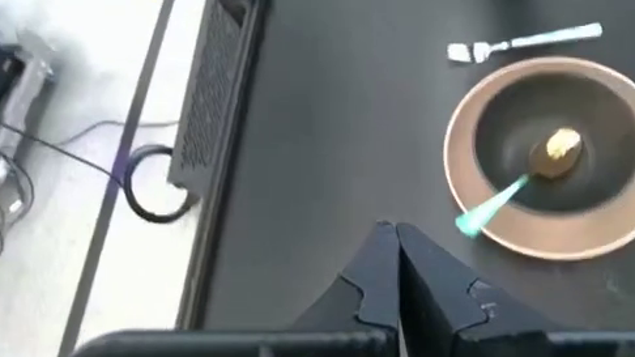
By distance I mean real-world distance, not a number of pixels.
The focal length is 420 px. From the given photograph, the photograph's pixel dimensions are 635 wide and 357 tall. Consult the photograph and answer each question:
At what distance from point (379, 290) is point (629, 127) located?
42.9 centimetres

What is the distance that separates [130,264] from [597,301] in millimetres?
1839

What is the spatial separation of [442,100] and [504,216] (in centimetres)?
18.0

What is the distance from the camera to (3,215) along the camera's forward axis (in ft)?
7.468

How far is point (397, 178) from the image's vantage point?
520 mm

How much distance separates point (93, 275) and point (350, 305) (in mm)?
2146

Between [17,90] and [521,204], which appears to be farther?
[17,90]

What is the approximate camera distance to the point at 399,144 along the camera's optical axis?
533 millimetres

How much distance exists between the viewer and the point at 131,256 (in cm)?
188.4

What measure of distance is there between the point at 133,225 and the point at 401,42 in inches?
66.35

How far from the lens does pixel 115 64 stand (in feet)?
7.702

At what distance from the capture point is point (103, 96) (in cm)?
230.3

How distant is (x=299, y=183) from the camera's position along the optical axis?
0.572 m

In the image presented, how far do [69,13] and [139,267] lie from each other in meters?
1.778

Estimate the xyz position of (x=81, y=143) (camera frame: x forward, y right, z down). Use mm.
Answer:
(2271, -1197, -182)

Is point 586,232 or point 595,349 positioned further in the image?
point 586,232

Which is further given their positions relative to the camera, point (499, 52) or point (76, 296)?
point (76, 296)

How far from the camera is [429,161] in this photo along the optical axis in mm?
510

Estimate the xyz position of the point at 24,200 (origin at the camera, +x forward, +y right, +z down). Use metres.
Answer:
(2.263, -1.466, 0.110)

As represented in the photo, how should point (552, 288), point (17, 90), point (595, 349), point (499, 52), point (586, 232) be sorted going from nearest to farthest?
1. point (595, 349)
2. point (586, 232)
3. point (552, 288)
4. point (499, 52)
5. point (17, 90)

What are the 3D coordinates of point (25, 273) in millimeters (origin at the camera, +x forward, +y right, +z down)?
(2090, -1345, 441)

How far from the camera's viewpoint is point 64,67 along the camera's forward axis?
2.520 meters

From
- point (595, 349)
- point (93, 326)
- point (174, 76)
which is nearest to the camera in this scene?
point (595, 349)
